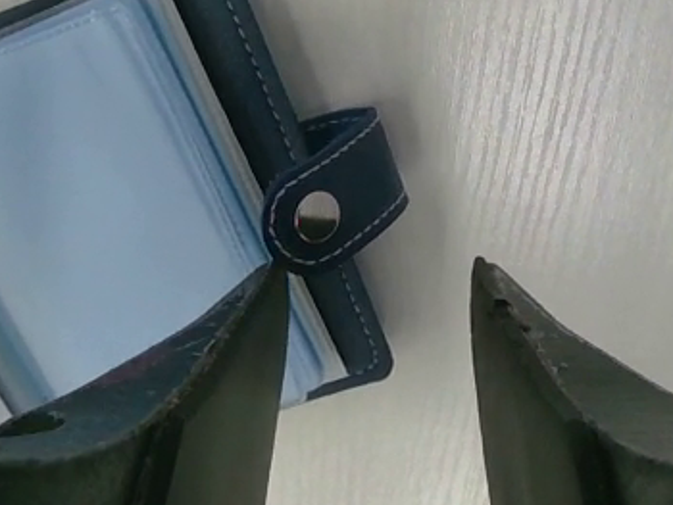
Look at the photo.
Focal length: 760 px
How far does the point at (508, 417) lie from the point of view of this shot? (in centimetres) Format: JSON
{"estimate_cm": 9.9}
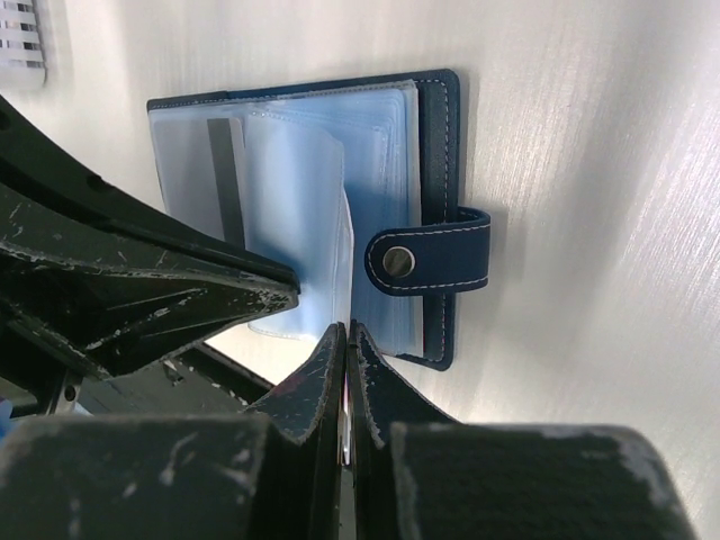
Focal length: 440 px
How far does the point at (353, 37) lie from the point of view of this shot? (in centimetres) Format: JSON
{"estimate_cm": 14.9}
